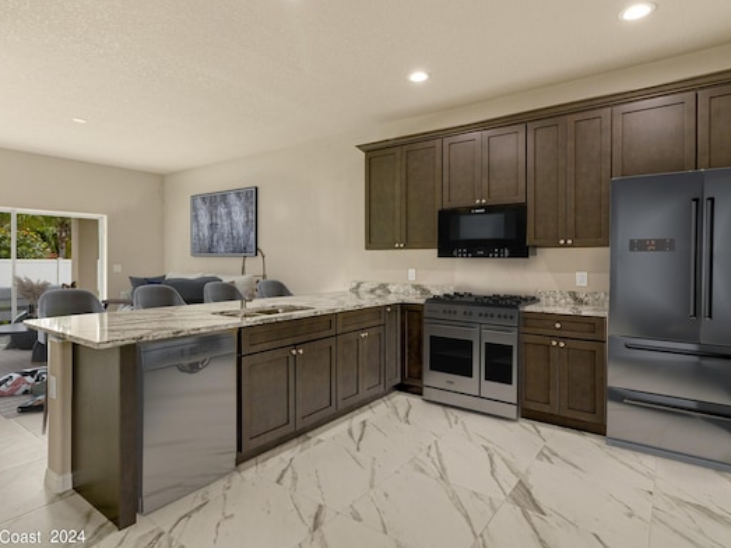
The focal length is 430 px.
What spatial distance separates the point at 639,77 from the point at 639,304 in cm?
181

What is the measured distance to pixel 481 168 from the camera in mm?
3900

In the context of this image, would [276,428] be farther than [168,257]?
No

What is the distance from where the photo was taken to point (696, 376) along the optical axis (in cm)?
281

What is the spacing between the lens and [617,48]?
10.3 feet

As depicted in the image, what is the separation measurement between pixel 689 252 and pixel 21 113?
5879 mm

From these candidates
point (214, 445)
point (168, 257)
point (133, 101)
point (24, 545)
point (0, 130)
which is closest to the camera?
point (24, 545)

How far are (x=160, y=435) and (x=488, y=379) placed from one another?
2469 millimetres

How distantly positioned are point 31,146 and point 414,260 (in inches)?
203

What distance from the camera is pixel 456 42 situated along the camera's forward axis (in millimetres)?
2988

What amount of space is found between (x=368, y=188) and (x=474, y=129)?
3.96 ft

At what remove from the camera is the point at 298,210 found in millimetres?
5521

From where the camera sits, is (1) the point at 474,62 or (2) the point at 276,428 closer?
(2) the point at 276,428

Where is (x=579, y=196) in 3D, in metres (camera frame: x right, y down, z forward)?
(1.66, -0.61, 3.49)

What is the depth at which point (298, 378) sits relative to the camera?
2.93 m

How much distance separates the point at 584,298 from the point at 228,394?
286cm

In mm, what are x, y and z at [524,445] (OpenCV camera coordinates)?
(1077, 1164, 3054)

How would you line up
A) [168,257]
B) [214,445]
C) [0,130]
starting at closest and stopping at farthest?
[214,445] < [0,130] < [168,257]

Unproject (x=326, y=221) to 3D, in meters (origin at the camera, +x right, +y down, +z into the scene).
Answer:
(-0.48, -0.64, 5.24)

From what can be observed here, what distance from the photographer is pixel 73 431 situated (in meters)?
2.28

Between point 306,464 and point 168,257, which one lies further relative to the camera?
point 168,257

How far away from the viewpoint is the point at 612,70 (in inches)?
139

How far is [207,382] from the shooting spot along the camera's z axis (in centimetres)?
231
